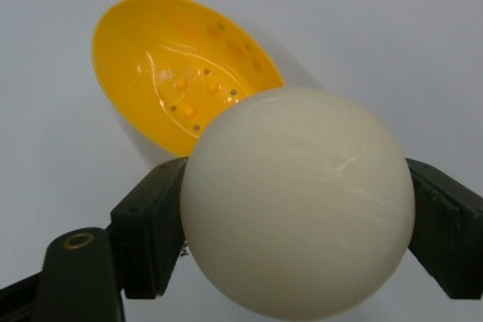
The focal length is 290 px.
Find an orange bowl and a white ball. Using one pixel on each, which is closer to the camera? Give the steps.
Orange bowl: pixel (179, 70), depth ≈ 18.4 cm
White ball: pixel (295, 201), depth ≈ 7.5 cm
Depths: 7.5 < 18.4
Answer: white ball
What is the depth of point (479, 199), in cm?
7.0
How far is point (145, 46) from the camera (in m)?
0.18
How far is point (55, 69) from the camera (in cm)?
22.6
